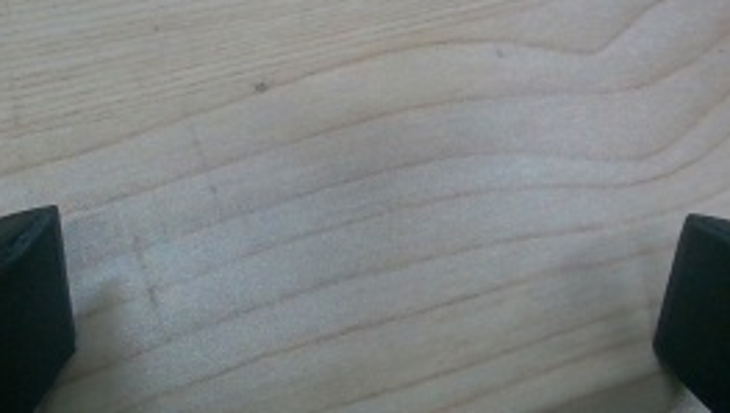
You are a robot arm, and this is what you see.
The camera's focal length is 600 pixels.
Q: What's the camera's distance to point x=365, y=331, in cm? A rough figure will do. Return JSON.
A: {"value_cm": 10}
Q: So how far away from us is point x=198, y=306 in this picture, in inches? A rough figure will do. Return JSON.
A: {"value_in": 4}
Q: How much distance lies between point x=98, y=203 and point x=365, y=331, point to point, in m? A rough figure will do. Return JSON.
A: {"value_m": 0.05}
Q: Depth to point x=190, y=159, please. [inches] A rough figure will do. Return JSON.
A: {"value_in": 4}
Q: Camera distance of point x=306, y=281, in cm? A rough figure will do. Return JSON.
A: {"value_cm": 10}
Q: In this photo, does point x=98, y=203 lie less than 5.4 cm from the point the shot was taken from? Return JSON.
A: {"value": false}
